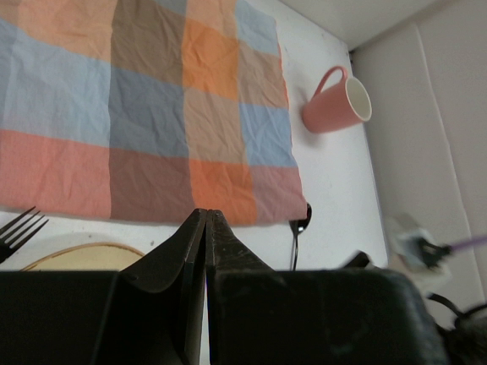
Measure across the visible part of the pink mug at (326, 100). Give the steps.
Physical size ≈ 11.1 cm
Opposite edges: (303, 108), (365, 89)
Size in the image = √((365 - 303)² + (108 - 89)²) = 65 px
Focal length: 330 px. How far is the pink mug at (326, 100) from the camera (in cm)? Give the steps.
Depth = focal length × physical size / size in the image = 330 × 11.1 / 65 = 56.4 cm
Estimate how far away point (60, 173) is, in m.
0.32
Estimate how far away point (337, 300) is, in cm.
3.1
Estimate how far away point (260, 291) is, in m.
0.03
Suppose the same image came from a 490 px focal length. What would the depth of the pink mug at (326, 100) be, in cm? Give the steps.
Depth = focal length × physical size / size in the image = 490 × 11.1 / 65 = 83.7 cm
